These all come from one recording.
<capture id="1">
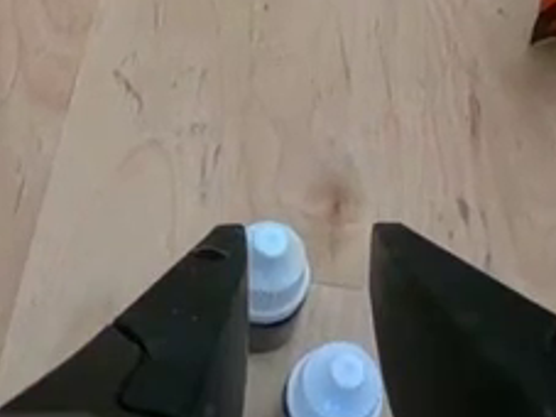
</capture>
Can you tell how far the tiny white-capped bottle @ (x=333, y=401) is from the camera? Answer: I'd estimate 0.141 metres.
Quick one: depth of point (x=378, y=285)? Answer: Estimated at 0.104 metres.
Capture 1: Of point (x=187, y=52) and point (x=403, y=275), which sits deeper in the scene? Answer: That's point (x=187, y=52).
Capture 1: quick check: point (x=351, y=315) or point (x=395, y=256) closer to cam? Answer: Point (x=395, y=256) is nearer the lens.
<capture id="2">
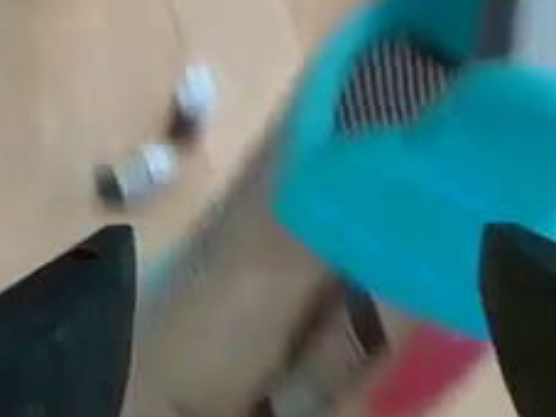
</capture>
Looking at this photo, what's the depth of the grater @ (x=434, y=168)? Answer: Its depth is about 0.178 metres.
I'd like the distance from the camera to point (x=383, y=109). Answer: Maybe 0.224 metres.
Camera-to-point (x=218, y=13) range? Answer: Approximately 0.542 metres.
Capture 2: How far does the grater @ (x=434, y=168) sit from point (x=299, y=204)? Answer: Just about 0.037 metres.
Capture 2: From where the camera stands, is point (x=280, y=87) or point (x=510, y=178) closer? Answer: Point (x=510, y=178), by the look of it.
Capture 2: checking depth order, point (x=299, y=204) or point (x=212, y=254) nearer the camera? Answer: Point (x=299, y=204), by the look of it.
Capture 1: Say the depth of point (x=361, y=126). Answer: It's about 0.207 metres away.
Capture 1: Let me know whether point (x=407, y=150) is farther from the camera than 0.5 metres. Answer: nope
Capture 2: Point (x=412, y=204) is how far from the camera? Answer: About 0.185 metres from the camera.
